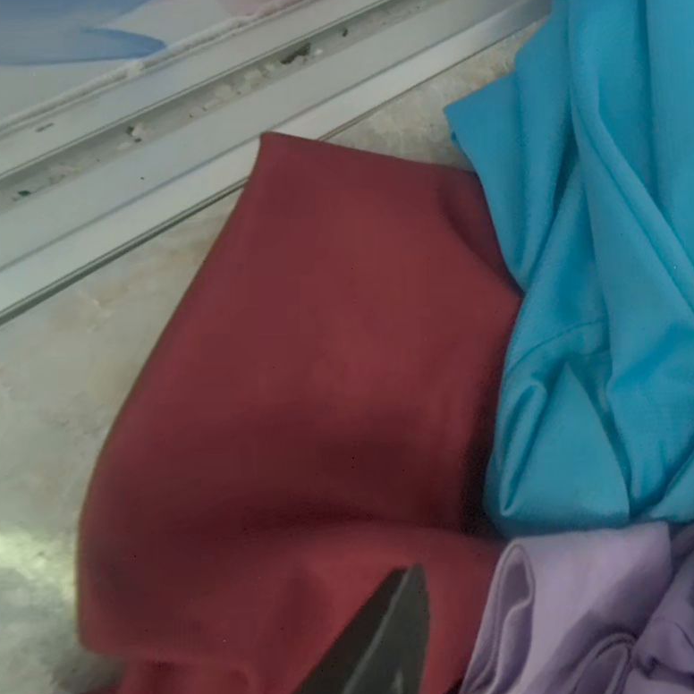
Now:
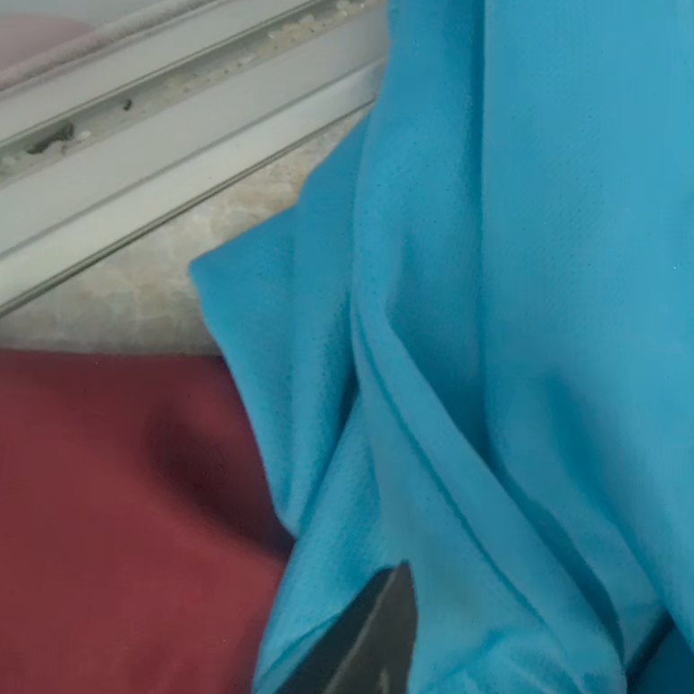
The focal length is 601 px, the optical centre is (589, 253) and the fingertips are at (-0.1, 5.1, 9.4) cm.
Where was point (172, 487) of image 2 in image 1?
[456, 240]
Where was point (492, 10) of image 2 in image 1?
out of view
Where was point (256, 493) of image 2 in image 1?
[496, 259]
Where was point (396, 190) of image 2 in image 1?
[595, 47]
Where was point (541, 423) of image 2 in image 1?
out of view
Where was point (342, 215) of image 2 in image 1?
[558, 64]
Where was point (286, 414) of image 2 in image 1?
[522, 198]
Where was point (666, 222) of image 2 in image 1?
out of view
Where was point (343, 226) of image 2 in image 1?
[561, 69]
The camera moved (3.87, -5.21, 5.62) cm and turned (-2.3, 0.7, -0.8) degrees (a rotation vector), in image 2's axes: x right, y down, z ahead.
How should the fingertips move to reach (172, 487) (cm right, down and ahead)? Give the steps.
Match in image 1: (456, 240)
Lens distortion: small
Without the rotation = (456, 240) rotated by (2.3, -0.7, 0.8) degrees = (448, 214)
Parallax in x = 448 − 172 = 276 px
Pixels from centre = 448 − 589 = -141 px
Depth = (focal length × move right − pixels from centre × move ahead) ÷ parallax = (601 × 3.87 − (-141) × 5.62) ÷ 276 = (2325.87 − (-792.42)) ÷ 276 = 3118.29 ÷ 276 = 11.3 cm
Right of the camera ≈ -7.8 cm
Down from the camera ≈ 4.1 cm
Offset = (right, down, depth) − fingertips = (-7.8, 4.1, 11.3) − (-0.1, 5.1, 9.4) = (-7.7, -1.0, 1.9) cm
Between the fingers? no
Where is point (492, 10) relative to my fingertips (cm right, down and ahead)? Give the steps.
Match in image 1: out of view, so can't triangulate
Depth ≈ 13.2 cm
Right of the camera ≈ -2.1 cm
Down from the camera ≈ -5.0 cm
Offset = (right, down, depth) − fingertips = (-2.1, -5.0, 13.2) − (-0.1, 5.1, 9.4) = (-2.0, -10.1, 3.8) cm
Between the fingers? no
